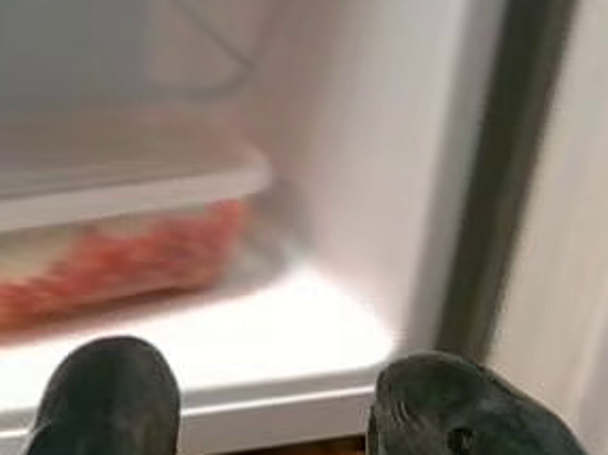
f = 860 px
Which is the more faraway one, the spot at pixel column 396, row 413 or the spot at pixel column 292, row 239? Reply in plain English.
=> Checking the spot at pixel column 396, row 413 against the spot at pixel column 292, row 239, the farther from the camera turns out to be the spot at pixel column 292, row 239.
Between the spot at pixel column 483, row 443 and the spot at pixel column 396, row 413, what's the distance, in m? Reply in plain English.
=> As the crow flies, the spot at pixel column 483, row 443 to the spot at pixel column 396, row 413 is 0.020 metres.
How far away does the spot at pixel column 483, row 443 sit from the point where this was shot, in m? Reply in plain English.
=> The photo places the spot at pixel column 483, row 443 at a depth of 0.072 metres.
